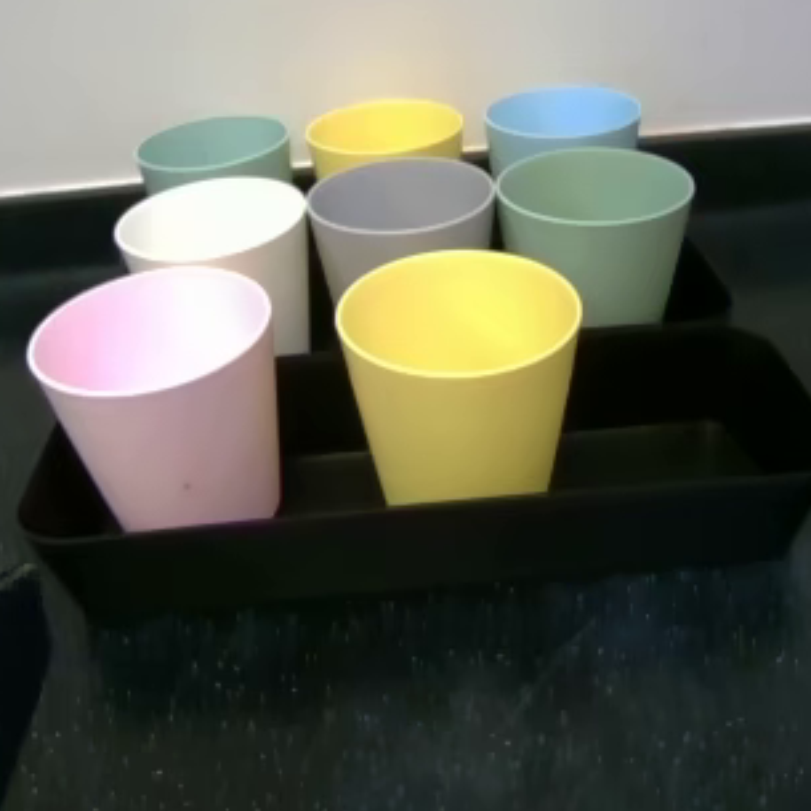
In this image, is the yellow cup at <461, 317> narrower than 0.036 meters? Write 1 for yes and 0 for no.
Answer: 0
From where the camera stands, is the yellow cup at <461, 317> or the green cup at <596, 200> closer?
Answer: The yellow cup is nearer the lens.
